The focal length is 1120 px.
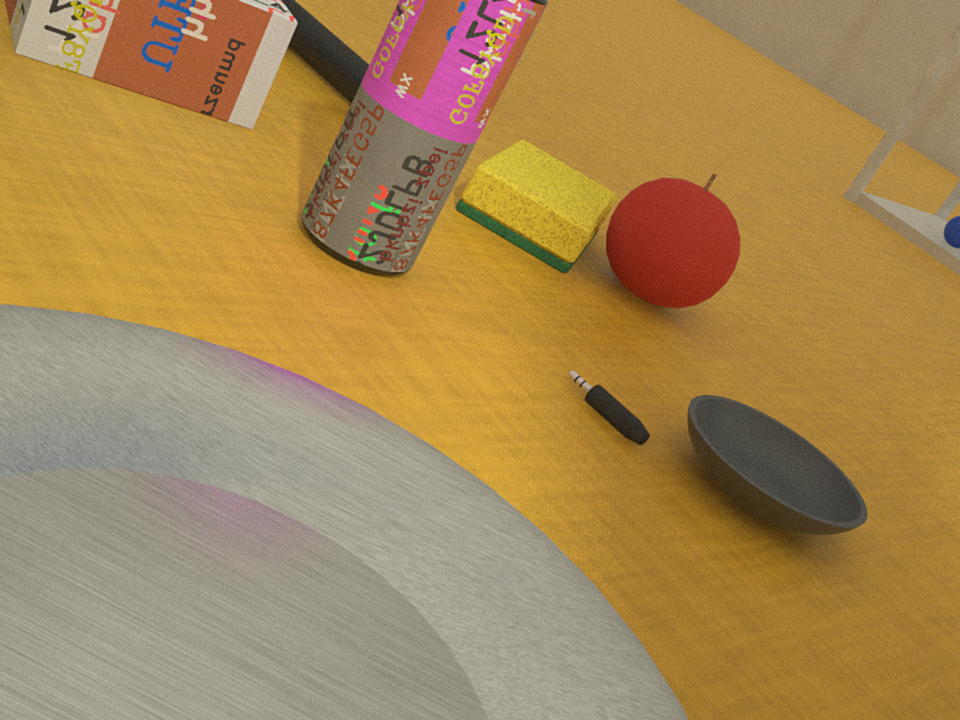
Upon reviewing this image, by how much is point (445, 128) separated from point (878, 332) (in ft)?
1.684

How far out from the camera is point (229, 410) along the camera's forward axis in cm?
31.6

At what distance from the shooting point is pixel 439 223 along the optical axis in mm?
575

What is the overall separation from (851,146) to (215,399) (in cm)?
187.5

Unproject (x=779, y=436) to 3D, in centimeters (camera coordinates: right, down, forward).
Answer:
(13.4, 3.4, 50.3)

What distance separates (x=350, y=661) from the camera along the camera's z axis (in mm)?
265

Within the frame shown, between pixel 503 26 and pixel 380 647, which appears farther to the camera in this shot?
pixel 503 26

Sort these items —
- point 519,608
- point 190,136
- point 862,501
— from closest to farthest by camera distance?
point 519,608, point 862,501, point 190,136

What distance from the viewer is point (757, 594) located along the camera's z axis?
1.310 feet

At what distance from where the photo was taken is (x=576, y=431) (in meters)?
0.442

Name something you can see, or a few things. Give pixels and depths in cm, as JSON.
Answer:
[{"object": "plug", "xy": [612, 410], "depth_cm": 45.9}, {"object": "sponge", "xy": [537, 204], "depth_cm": 59.3}]

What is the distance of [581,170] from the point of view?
0.829 metres

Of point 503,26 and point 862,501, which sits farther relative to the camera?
point 862,501

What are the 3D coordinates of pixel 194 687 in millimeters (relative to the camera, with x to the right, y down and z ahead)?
(-60, 69, 236)

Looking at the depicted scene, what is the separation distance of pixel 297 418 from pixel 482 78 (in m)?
0.177

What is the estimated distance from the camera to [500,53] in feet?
1.429

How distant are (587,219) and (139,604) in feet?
1.318

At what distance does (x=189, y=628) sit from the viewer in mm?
249
